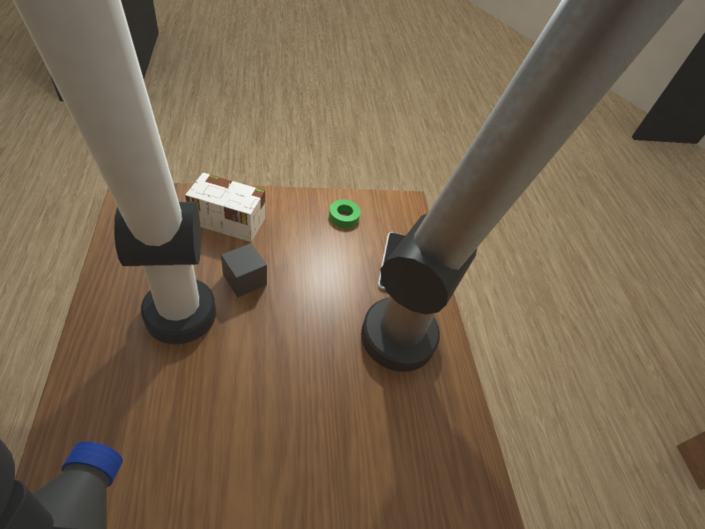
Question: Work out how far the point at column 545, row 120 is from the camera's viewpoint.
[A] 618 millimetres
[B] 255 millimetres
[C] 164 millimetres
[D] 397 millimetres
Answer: D

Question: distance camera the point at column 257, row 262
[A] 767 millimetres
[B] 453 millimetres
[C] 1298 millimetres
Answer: A

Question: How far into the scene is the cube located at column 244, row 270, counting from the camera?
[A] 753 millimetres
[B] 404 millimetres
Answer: A

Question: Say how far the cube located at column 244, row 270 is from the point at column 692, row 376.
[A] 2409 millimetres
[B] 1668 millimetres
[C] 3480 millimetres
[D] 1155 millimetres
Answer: B

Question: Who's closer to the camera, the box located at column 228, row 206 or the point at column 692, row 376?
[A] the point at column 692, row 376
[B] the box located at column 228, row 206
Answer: B

